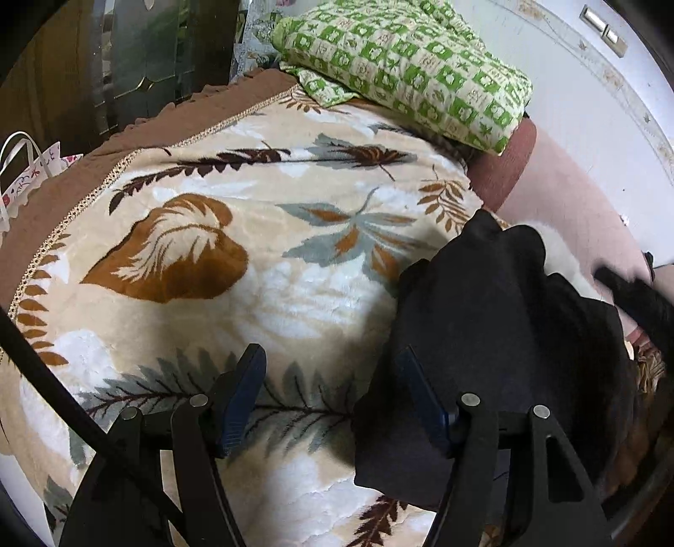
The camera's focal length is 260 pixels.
Find the distance between the surface at (490, 231) and the surface at (527, 327). Tell me briefly.
=> Around 9.2 centimetres.
depth from camera for the surface at (490, 231)
Tell me briefly.
=> Somewhere near 19.1 centimetres.
Measure how far the surface at (170, 351) and the surface at (217, 436) are from each other. Answer in a sentence.
=> They're about 11.0 centimetres apart.
how far away is the surface at (527, 327) from the camera in this shot
Tell me briefly.
=> 13.5 centimetres.
Estimate how far from the lens the surface at (360, 215) is. Answer in a sentence.
=> It's 27.9 centimetres away.
